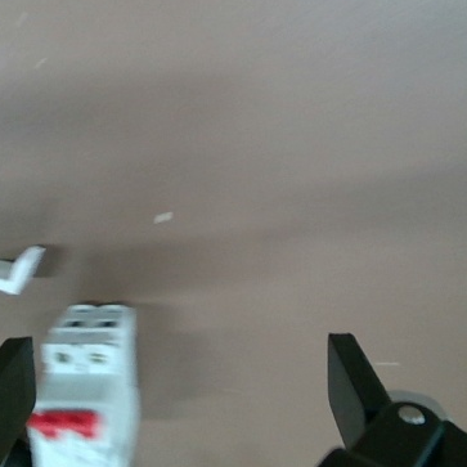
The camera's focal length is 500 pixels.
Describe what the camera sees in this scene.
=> The camera looks at a plain grey-brown surface with a few small pale marks on it. A white, boxy device with a red part, which looks like a circuit breaker, is at the lower left, and part of another white object shows at the left edge. Black gripper fingers come in at the lower left and lower right.
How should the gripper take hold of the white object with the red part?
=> Grip it by its two opposite sides.
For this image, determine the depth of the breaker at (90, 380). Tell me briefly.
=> About 242 mm from the camera.
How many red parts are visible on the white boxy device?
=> One.
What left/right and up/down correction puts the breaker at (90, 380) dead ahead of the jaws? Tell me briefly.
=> Approximately 49 mm to the left and 55 mm down.
